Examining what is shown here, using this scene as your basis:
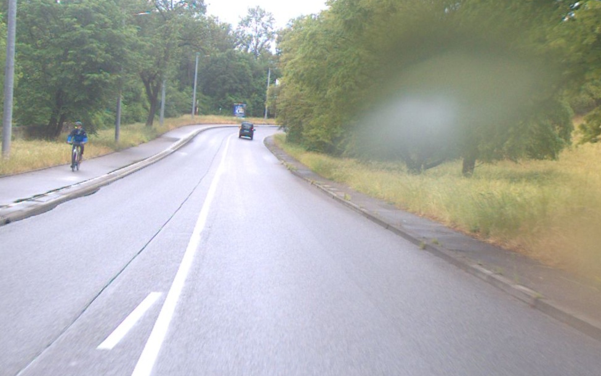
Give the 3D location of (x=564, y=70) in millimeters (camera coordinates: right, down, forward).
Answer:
(4570, -1931, 16960)

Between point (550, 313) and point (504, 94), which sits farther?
point (504, 94)

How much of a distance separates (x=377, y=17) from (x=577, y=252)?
109 feet

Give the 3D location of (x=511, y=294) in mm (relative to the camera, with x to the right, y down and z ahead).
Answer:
(2368, 1143, 11093)

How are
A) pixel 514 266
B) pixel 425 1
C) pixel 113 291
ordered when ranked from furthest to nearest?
pixel 425 1
pixel 514 266
pixel 113 291

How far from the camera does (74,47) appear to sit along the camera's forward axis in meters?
59.6

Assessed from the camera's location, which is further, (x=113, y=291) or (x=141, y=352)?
(x=113, y=291)

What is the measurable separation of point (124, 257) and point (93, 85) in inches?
1839

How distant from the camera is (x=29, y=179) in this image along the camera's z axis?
1271 inches

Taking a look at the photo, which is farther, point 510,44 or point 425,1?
point 425,1

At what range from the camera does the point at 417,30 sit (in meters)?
44.2

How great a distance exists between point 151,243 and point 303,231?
3736mm

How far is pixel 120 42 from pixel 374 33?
68.3ft

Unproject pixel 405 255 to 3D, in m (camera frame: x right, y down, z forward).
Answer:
(1.62, 0.99, 15.24)

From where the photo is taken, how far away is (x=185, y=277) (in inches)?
480

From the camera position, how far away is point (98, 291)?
35.8 ft

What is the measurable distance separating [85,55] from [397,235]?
4422 centimetres

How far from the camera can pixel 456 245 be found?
52.3ft

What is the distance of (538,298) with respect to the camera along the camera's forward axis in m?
10.3

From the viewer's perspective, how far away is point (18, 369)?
7170mm

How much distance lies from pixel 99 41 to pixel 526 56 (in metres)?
49.3

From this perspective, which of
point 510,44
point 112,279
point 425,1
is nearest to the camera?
point 112,279

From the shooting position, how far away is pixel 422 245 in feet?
54.2
